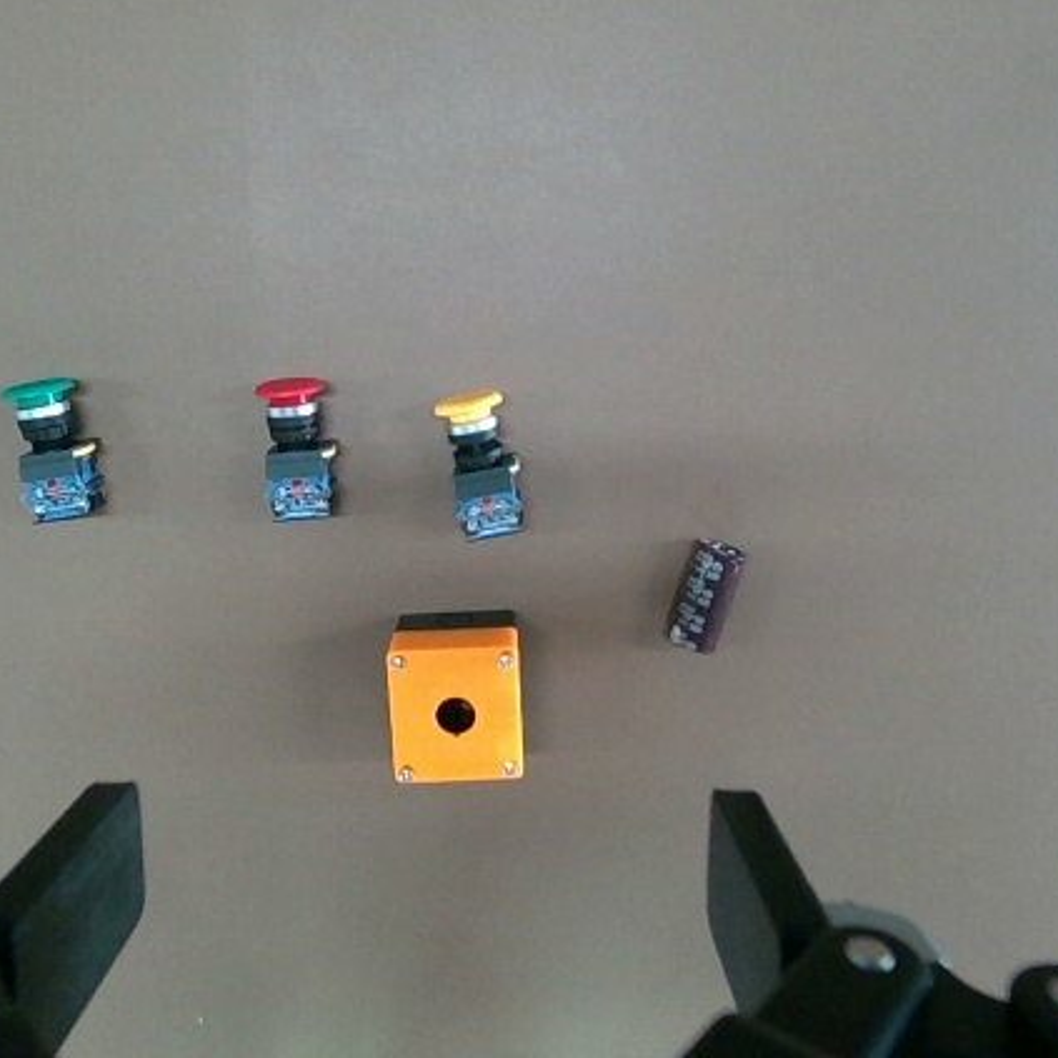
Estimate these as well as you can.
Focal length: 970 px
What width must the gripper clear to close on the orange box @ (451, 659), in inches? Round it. ~3 inches.
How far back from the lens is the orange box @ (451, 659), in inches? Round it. ~21 inches.
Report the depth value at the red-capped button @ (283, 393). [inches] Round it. ~21 inches.
